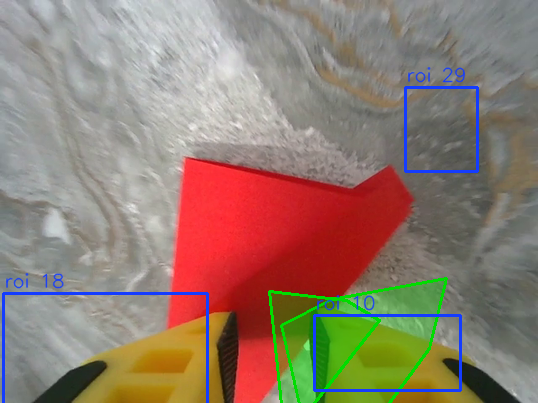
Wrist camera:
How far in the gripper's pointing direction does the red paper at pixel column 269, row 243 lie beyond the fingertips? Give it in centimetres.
Around 2.2cm to go.

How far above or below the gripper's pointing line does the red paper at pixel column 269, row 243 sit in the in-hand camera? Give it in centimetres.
1.4cm up in the tool frame.

